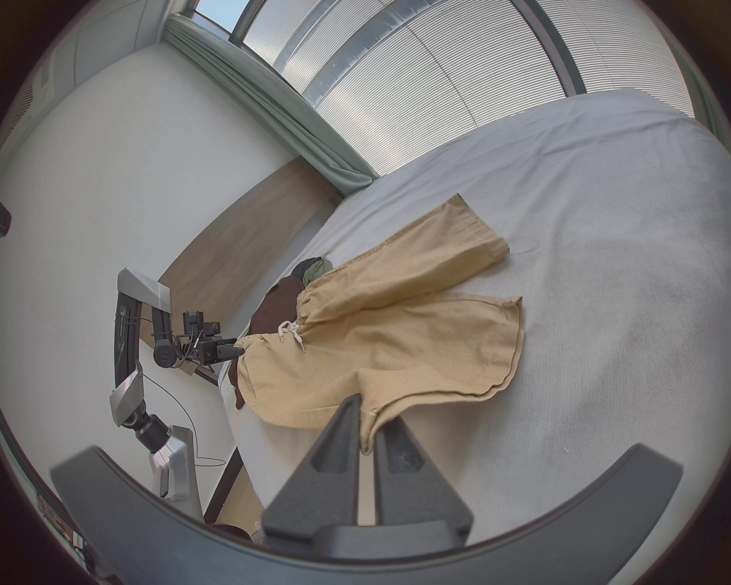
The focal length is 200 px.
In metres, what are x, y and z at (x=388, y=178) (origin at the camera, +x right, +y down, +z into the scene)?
(0.133, -0.629, 0.987)

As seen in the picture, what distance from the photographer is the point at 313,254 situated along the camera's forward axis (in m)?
0.856

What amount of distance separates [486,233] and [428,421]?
0.259m

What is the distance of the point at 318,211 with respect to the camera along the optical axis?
1287 millimetres

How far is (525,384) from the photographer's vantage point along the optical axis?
5.10 inches

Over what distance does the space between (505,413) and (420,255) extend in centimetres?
24.6

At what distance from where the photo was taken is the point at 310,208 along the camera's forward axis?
1251 mm

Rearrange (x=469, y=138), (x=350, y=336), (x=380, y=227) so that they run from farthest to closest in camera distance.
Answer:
(x=469, y=138), (x=380, y=227), (x=350, y=336)

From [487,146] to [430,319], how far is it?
0.652 m

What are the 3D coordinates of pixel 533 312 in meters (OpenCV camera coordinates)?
(0.168, 0.019, 0.159)

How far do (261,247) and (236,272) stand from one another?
19.7 cm

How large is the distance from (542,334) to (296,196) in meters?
1.390

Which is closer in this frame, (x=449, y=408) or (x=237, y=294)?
(x=449, y=408)

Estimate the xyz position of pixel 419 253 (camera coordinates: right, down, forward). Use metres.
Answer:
(0.093, -0.068, 0.322)

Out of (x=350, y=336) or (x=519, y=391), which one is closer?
(x=519, y=391)

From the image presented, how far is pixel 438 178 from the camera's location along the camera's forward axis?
0.539m

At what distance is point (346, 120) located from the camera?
0.996 m

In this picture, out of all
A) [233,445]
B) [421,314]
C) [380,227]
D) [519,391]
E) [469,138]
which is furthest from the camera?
[233,445]

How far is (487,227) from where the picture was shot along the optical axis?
266 millimetres

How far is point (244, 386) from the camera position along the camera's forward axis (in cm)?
27.1

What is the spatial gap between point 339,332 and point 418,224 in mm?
283

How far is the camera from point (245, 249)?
954 millimetres

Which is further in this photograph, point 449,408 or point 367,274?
point 367,274
